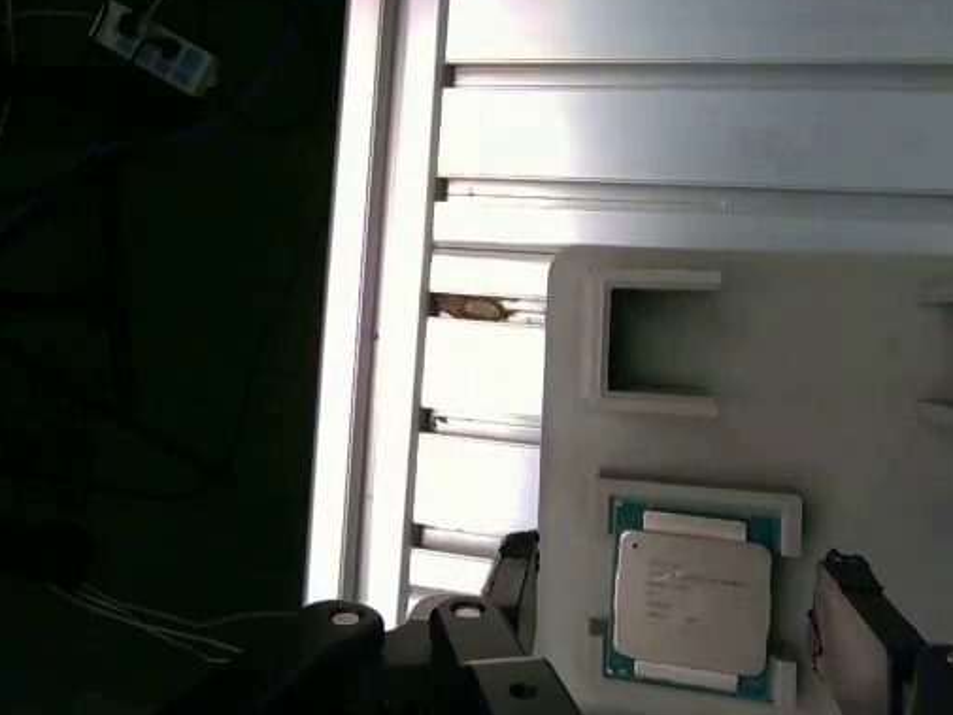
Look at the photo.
Question: Would a ruler show the small silvery-beige square cpu near (693,597) as wider than 3 inches?
Answer: No

Question: Quick one: depth of the small silvery-beige square cpu near (693,597), in inches? Round it.
Answer: 9

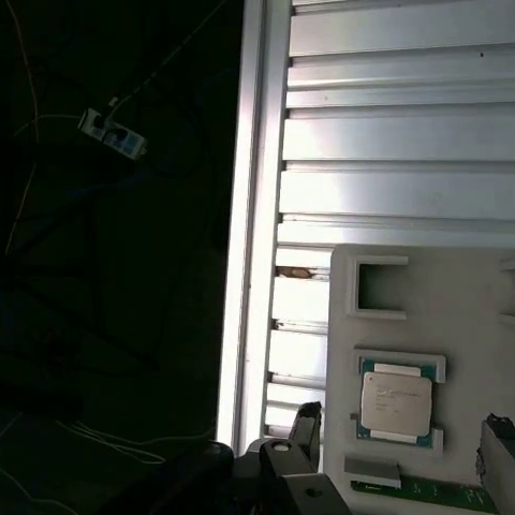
Question: Quick one: depth of the small silvery-beige square cpu near (395,401), in inches? Round it.
Answer: 11

